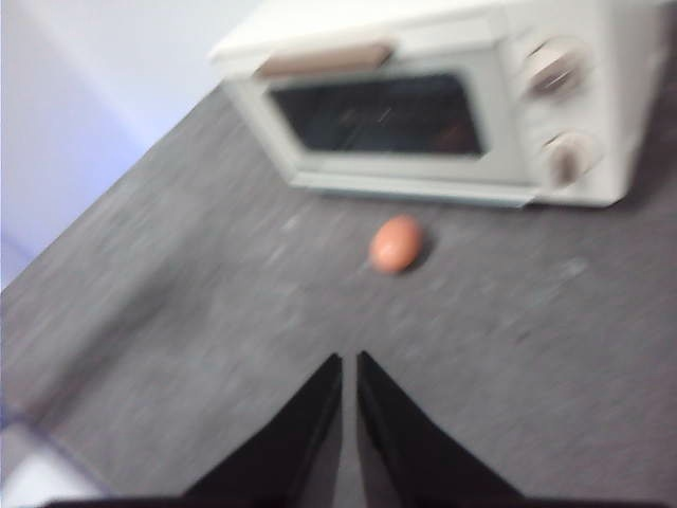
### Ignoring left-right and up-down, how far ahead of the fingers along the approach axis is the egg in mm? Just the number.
304

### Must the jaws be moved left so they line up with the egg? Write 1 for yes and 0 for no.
0

